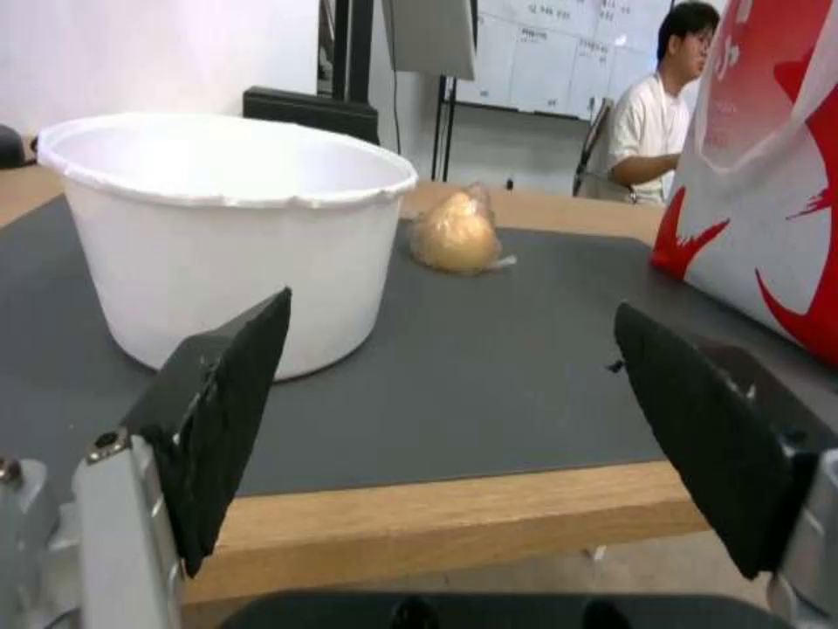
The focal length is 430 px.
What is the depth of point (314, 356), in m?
0.292
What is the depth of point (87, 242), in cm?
24.5
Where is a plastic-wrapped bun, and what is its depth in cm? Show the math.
Position in the image: (452, 237)
Edge pixels: (410, 245), (493, 224)
Size in the image = √((493 − 410)² + (245 − 224)²) = 86 px
Physical size ≈ 8.9 cm
Distance = focal length × physical size / size in the image = 430 × 8.9 / 86 = 44.5 cm
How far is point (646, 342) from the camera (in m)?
0.114
